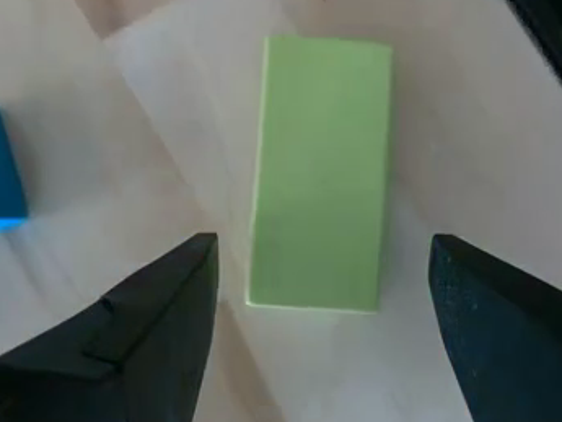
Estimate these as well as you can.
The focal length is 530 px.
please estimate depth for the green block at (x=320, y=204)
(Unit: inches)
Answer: Approximately 4.5 in.
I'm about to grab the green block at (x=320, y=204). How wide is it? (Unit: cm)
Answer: About 2.8 cm across.
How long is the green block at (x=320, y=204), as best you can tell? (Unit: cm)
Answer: It comes to about 5.8 cm.
